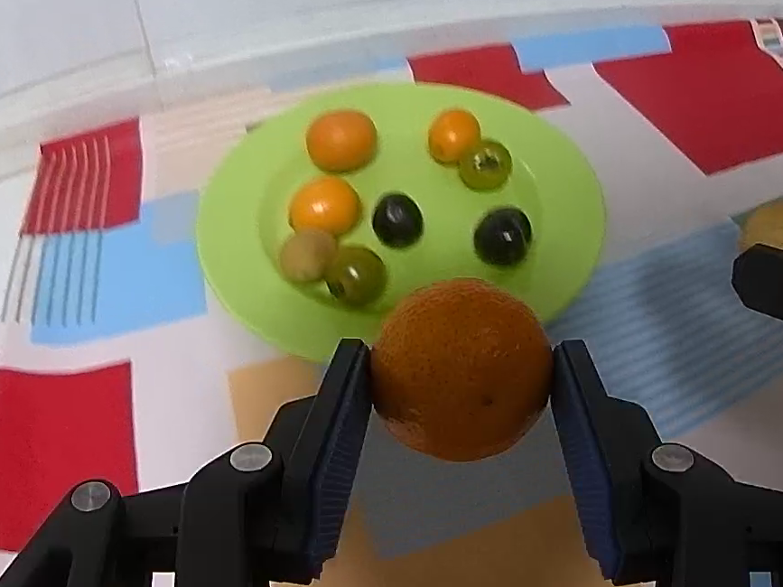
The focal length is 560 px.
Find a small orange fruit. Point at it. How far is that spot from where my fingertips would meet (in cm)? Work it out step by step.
Where the fingertips would meet: pixel (459, 356), depth ~ 13.1 cm
Small orange fruit: pixel (459, 356), depth ~ 9.8 cm
Ahead = object depth - fingertip depth = 9.8 - 13.1 = -3.3 cm
Right of the fingertips ~ 0.0 cm
Down from the fingertips ~ -0.9 cm
Straight-line distance = sqrt(ahead**2 + right**2 + down**2) = sqrt((-3.3)**2 + 0.0**2 + (-0.9)**2) = 3.4 cm
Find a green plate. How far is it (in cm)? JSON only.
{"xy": [243, 225], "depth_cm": 27.8}
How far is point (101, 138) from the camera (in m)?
0.33
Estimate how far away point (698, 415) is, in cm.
21.8
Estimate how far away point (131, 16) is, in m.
0.32
